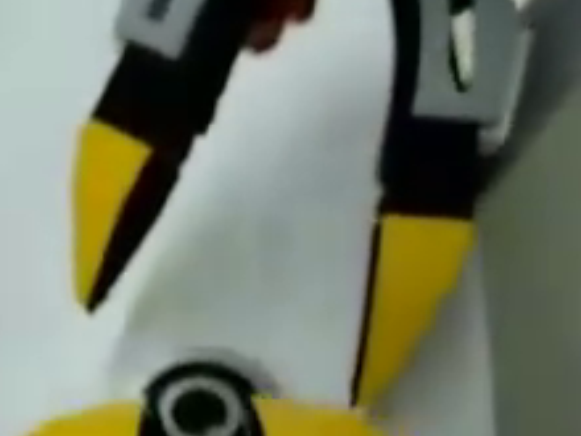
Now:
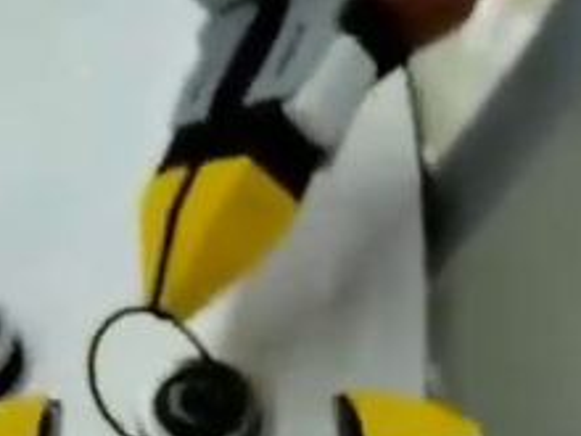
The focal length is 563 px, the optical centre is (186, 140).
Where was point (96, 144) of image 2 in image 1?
[51, 77]
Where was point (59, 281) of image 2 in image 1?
[3, 247]
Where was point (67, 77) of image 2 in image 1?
[19, 6]
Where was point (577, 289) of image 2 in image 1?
out of view
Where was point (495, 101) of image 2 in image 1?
[528, 18]
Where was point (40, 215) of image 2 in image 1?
out of view
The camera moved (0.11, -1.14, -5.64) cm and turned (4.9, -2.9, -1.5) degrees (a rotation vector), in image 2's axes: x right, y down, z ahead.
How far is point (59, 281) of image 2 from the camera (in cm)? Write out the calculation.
Same point in image 1: (3, 247)
Lens distortion: too large to triangulate
Depth by eye ~ 24.6 cm
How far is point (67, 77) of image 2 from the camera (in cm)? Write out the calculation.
Same point in image 1: (19, 6)
Lens distortion: too large to triangulate
Depth by eye ~ 39.9 cm
